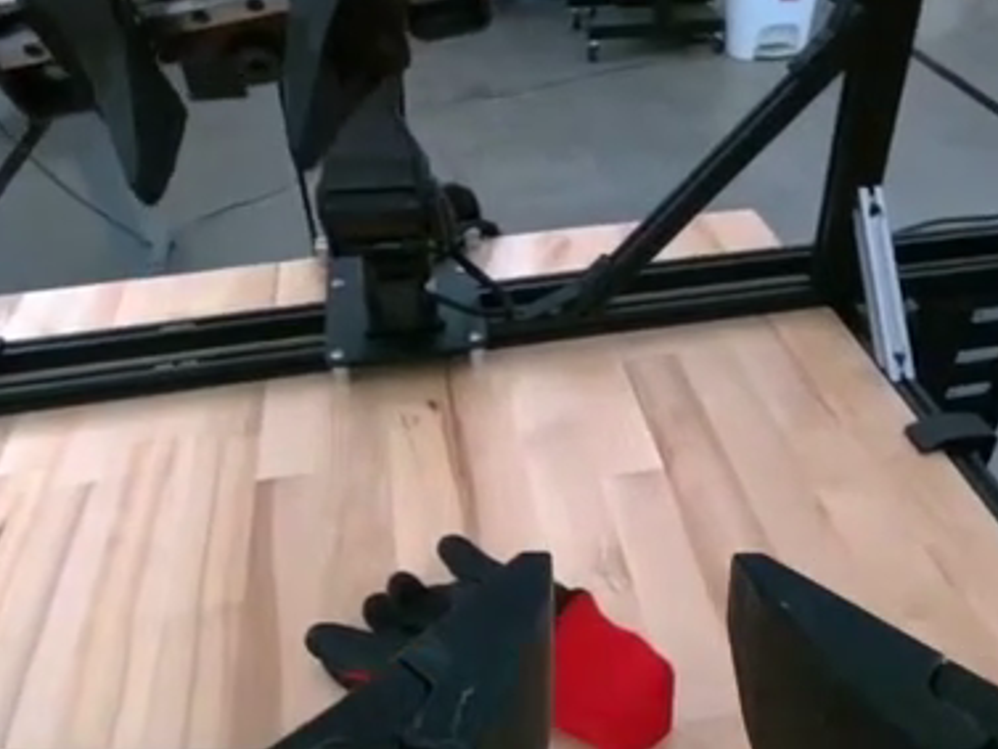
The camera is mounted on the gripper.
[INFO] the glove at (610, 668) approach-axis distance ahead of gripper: 10.3 in.
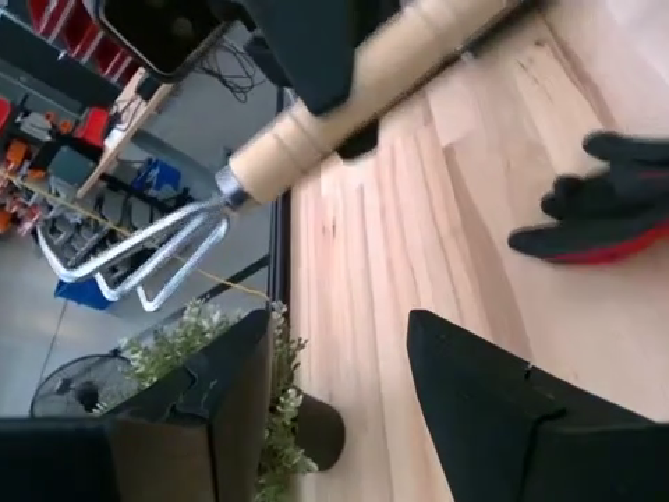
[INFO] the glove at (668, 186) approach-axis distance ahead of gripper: 7.0 in.
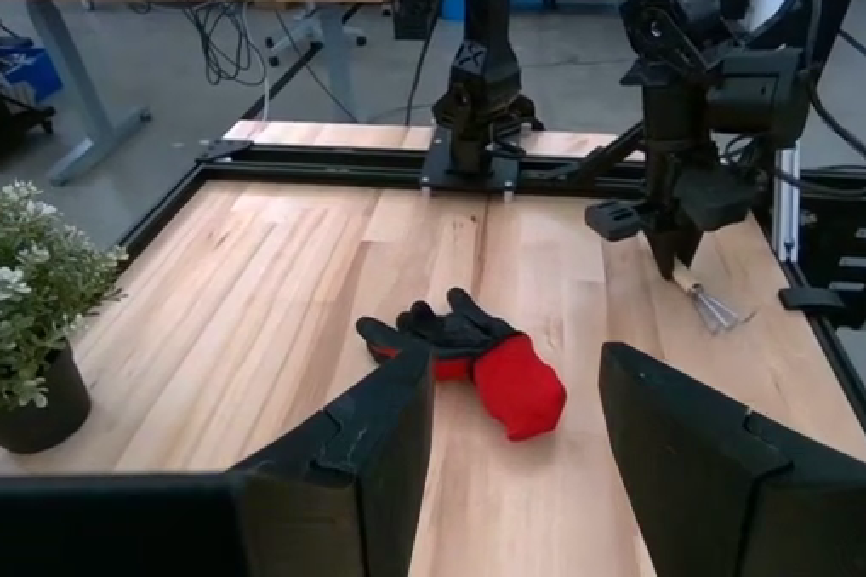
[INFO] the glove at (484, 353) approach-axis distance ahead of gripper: 11.9 in.
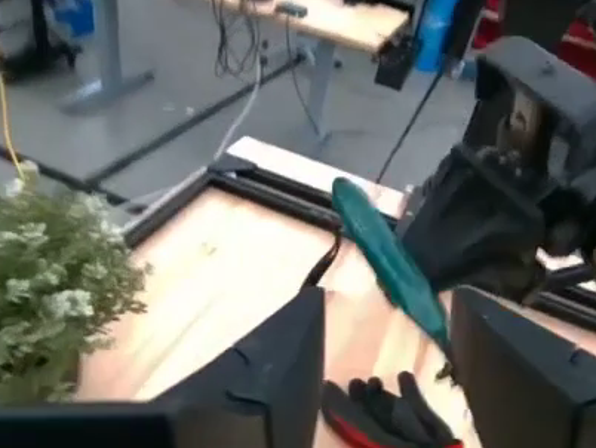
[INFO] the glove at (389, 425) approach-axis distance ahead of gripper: 10.7 in.
